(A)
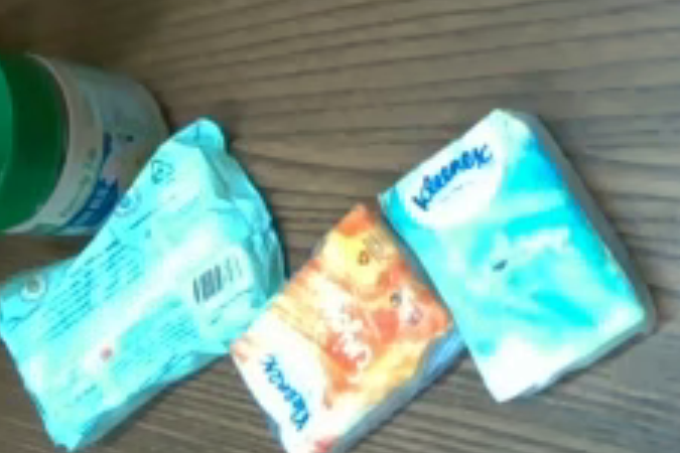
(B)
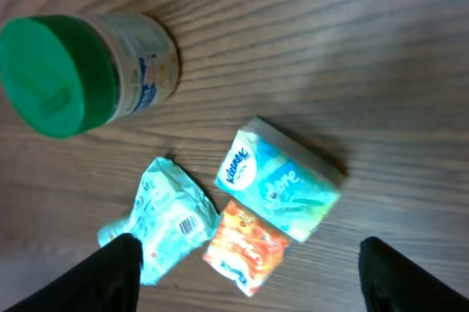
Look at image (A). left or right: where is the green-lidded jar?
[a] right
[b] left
[b]

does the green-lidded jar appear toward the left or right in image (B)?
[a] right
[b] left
[b]

